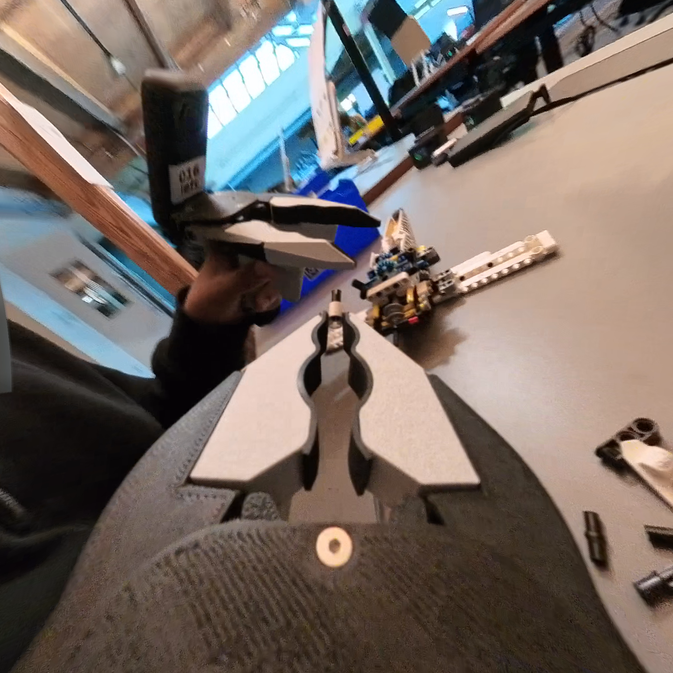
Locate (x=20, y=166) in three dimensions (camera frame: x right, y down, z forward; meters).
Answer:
(-4.224, -2.261, 4.020)

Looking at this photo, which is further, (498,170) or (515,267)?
(498,170)

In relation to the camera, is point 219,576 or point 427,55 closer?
point 219,576

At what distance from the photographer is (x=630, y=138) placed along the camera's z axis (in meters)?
0.27

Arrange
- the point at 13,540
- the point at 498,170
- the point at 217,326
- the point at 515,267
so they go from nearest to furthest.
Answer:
the point at 13,540 → the point at 515,267 → the point at 217,326 → the point at 498,170

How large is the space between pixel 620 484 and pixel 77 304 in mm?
5141

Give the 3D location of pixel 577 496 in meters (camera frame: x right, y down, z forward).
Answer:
(0.097, 0.064, 0.118)

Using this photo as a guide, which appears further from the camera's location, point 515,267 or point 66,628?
point 515,267

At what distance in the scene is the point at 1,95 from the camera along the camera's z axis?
53.29 inches

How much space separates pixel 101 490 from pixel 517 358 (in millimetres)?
310

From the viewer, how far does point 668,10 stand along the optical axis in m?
2.00

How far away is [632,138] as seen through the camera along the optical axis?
26.7 cm

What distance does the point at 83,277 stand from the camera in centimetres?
411.3

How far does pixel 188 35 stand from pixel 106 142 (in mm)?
2126

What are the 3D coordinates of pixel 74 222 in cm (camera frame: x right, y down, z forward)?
(-396.5, -171.0, 453.2)

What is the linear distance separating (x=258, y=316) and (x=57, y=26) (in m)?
5.15

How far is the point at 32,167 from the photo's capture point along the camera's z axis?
1.46m

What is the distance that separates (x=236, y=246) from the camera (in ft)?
0.71

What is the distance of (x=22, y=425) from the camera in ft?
0.70

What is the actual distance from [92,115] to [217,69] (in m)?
2.12

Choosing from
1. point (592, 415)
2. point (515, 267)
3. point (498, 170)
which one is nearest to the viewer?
point (592, 415)

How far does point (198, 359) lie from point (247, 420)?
0.864ft

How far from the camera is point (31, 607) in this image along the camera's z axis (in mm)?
145
